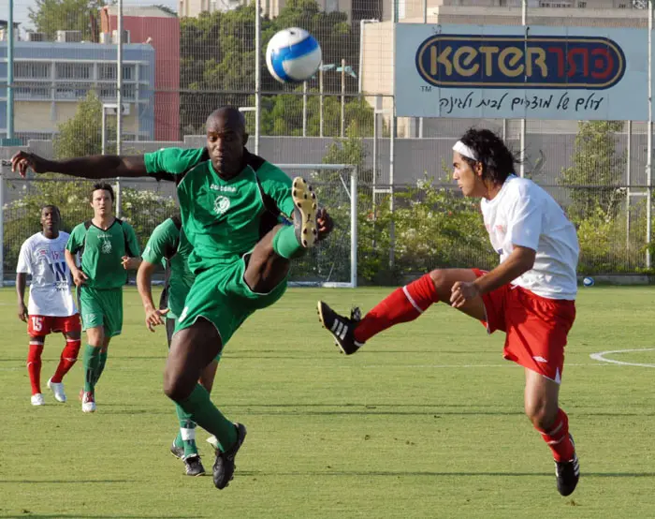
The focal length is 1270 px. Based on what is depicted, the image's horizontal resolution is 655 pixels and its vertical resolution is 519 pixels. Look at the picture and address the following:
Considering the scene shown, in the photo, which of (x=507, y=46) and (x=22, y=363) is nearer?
(x=22, y=363)

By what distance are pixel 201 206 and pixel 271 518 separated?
72.0 inches

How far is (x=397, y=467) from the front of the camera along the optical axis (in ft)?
28.0

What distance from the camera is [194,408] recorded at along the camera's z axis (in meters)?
7.25

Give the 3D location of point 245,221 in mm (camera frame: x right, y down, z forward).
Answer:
(-471, -218, 7309)

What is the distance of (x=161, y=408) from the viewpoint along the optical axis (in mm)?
11406

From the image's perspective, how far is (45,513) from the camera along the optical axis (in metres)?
6.99

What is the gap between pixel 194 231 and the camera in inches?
297

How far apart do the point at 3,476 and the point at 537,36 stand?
82.7ft

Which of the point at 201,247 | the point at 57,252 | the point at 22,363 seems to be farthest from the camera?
the point at 22,363

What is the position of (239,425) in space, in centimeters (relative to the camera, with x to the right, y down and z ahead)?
(-53, 100, 764)

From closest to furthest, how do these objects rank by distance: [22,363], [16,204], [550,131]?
[22,363]
[16,204]
[550,131]

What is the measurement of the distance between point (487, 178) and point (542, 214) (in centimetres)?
40

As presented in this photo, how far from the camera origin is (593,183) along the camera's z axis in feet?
109

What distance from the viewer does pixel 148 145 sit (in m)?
37.7

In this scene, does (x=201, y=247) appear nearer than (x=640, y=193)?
Yes

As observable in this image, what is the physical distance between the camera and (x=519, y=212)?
7.02m

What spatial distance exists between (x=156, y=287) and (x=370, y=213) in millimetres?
5492

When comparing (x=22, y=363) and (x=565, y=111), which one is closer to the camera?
(x=22, y=363)

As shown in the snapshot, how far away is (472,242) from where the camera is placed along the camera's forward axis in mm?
31031

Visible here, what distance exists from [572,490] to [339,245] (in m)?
22.8

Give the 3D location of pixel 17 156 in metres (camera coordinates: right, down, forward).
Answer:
(-1.72, -0.57, 7.05)

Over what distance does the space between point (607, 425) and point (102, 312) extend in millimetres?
4771
